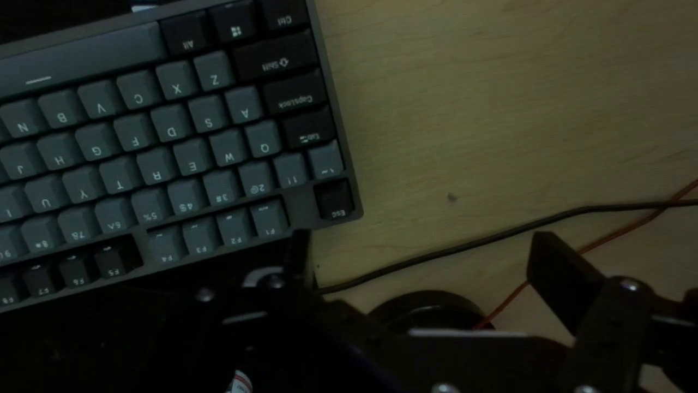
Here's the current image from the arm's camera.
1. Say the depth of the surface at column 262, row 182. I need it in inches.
8.5
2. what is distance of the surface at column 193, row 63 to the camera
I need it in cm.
20.3
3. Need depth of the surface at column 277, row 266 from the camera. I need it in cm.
27.0
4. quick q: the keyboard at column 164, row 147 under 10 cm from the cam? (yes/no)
no
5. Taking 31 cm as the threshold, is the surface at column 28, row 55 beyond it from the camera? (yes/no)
no
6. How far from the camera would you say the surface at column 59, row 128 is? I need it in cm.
20.5
